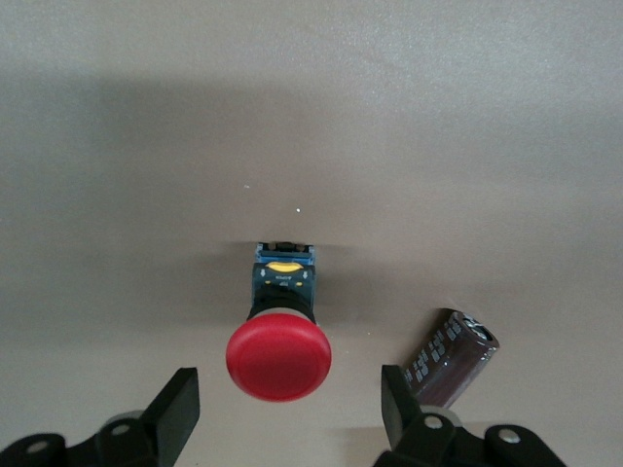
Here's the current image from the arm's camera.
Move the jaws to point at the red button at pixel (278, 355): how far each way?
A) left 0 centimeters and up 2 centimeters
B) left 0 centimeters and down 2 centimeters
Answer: A)
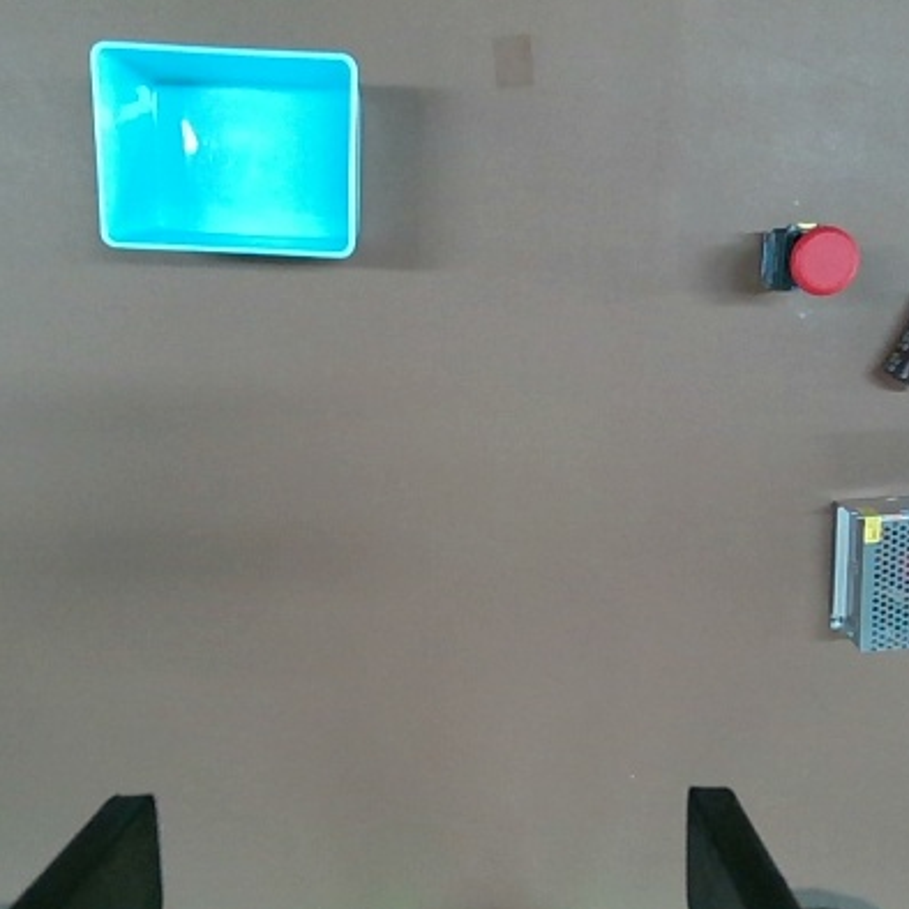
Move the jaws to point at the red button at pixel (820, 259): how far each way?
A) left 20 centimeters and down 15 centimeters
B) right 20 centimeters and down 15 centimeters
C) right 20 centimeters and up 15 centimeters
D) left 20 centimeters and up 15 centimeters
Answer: C)
